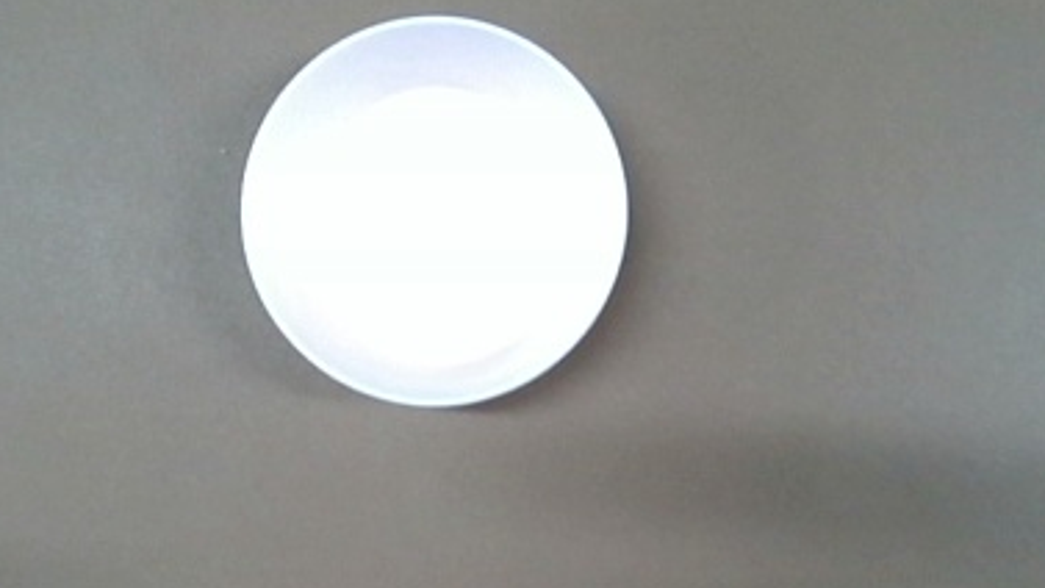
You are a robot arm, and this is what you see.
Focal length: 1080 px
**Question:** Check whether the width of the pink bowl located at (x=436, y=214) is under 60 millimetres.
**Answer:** no

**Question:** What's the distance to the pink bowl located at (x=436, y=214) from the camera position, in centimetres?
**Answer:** 37.2 centimetres

